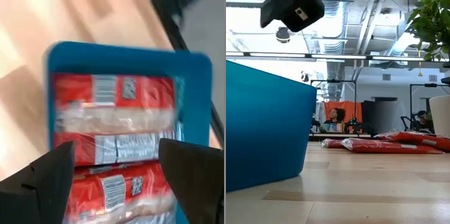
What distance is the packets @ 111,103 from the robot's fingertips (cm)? From the fingertips, the distance to the packets @ 111,103 comes to 12.5 cm.
